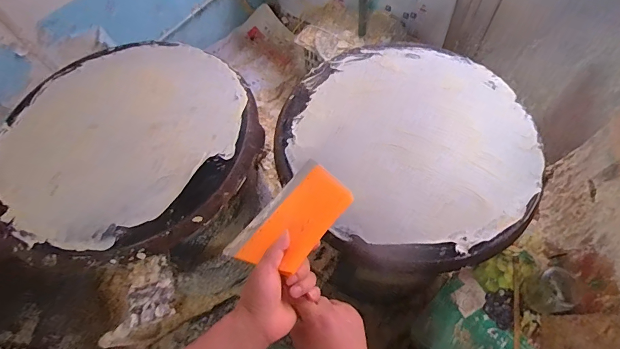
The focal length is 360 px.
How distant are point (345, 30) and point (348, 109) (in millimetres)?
893

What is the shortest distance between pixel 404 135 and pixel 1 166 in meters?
0.968

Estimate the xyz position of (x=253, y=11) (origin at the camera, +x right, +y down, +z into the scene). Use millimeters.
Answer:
(-335, -983, 2136)

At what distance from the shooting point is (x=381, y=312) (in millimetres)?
1330

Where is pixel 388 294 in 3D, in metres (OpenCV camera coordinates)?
(0.297, 0.446, 1.333)

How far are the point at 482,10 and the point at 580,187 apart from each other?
34.15 inches

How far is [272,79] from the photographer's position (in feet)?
6.672

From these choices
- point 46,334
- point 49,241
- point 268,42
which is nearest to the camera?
point 49,241

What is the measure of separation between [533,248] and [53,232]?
118.0cm

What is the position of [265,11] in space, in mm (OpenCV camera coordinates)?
(-267, -1004, 2178)

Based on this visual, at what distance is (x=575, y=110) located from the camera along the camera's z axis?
4.228ft

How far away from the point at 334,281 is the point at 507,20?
3.982 feet

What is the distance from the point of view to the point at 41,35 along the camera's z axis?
1.367 meters

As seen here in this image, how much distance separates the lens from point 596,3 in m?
1.061

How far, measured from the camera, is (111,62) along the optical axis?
104.8 centimetres

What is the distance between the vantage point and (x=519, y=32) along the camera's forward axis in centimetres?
133.1

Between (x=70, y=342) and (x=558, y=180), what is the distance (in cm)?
154.9

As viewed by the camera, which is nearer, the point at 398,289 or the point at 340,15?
the point at 398,289

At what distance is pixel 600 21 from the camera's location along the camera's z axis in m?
1.080

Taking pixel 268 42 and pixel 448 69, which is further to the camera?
pixel 268 42

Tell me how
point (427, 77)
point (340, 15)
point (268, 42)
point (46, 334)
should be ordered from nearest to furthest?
point (427, 77) < point (46, 334) < point (340, 15) < point (268, 42)

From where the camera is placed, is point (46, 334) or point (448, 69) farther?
point (46, 334)

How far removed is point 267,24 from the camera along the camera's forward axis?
2.212 metres
